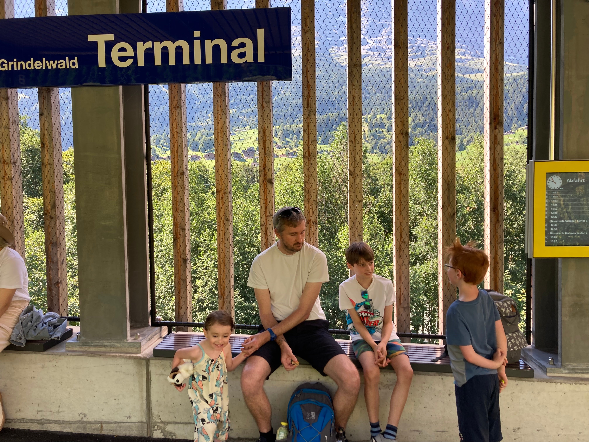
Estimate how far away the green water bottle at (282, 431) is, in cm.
301.6
